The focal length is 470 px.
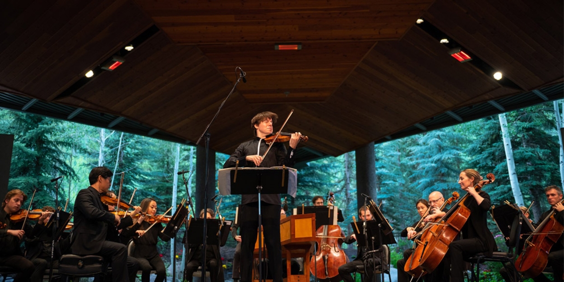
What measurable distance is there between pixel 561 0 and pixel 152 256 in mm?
7058

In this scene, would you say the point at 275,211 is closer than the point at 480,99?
Yes

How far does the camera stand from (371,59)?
27.3 feet

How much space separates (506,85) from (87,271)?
23.4 feet

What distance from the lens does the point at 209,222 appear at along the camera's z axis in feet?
23.9

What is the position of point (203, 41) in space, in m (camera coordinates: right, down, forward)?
(-1.17, -1.49, 6.98)

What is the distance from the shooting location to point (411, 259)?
6059mm

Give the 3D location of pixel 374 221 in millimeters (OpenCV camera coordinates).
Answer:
(1327, 1155, 6707)

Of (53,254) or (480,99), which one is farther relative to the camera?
(480,99)

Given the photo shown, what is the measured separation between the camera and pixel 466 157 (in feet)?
78.2

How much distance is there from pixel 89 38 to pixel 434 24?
5.14 meters

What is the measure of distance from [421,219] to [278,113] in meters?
4.72

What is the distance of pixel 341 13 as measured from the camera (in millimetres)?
6457

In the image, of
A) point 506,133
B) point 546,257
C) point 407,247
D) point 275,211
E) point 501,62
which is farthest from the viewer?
point 407,247

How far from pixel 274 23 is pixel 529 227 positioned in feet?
14.5

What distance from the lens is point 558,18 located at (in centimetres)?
648

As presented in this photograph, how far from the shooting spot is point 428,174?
2312cm

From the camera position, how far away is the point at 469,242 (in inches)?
219

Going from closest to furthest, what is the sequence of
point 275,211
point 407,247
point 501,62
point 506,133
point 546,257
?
1. point 275,211
2. point 546,257
3. point 501,62
4. point 506,133
5. point 407,247

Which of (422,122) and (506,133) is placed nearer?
(422,122)

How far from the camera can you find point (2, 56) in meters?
6.73

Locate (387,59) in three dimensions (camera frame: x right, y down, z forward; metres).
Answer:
(1.87, -1.43, 8.23)

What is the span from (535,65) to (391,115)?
3.06m
